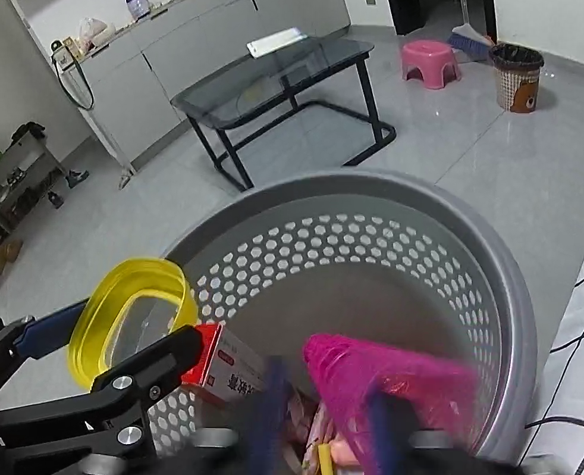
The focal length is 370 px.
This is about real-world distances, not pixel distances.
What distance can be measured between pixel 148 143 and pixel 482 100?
191.0 centimetres

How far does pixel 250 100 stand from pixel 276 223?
1.002 metres

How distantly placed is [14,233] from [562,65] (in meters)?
4.366

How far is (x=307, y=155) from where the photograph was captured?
1.599 meters

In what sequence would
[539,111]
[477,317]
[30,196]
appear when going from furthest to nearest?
[30,196] → [539,111] → [477,317]

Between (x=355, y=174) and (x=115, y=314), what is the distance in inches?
7.09

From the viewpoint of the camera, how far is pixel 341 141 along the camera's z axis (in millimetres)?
1586

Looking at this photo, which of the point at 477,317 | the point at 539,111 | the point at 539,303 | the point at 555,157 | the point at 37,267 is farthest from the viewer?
the point at 37,267

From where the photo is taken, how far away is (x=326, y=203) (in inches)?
11.01

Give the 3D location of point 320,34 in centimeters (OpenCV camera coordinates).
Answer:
(18.6, -160.7, 255.9)

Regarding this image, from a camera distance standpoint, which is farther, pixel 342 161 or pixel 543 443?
pixel 342 161

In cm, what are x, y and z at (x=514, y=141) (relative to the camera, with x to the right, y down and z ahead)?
(88.5, -41.8, 125.6)

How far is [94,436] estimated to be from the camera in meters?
0.077

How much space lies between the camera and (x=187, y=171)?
1906mm

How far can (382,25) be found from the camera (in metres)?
2.488

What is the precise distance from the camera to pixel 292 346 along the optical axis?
1.171 feet

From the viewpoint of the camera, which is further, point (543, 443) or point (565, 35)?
point (565, 35)

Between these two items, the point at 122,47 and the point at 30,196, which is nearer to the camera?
the point at 122,47

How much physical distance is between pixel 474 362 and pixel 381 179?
5.55 inches

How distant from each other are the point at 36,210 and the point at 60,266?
4.317 feet

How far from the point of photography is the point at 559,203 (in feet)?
3.273

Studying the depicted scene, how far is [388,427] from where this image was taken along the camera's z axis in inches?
3.19

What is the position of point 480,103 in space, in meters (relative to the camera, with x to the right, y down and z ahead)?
(0.870, -0.664, 1.495)
